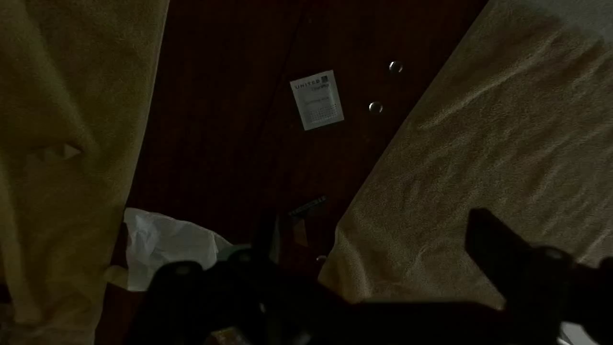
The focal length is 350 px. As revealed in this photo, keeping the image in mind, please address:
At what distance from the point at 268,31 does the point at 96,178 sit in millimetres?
355

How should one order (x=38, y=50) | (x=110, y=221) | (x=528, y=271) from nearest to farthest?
(x=528, y=271)
(x=38, y=50)
(x=110, y=221)

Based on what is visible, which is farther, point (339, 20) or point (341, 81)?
point (341, 81)

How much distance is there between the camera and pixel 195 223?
0.63 meters

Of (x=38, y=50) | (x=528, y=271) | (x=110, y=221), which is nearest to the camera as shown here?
(x=528, y=271)

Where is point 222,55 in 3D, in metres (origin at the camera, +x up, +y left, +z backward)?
(0.164, 0.119, -0.484)

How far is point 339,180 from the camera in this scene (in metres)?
0.60

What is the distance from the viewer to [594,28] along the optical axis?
485 millimetres

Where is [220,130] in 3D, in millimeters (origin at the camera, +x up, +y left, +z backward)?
(69, 136, -540)

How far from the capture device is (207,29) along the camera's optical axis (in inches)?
18.37

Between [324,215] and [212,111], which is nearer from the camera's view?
[212,111]

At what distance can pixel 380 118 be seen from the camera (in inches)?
21.38

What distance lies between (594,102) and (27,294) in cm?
102.8

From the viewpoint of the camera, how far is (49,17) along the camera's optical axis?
0.45 m

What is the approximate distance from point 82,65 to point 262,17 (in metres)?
0.25

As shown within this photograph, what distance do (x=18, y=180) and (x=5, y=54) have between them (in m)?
0.20

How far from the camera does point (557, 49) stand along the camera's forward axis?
1.636 ft

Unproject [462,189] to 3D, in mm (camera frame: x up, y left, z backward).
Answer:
(-26, -270, -615)

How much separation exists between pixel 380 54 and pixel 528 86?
0.762ft

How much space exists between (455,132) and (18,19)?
24.39 inches

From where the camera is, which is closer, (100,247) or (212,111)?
(212,111)

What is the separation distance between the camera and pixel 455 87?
522 millimetres

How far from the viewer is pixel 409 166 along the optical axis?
1.927 feet
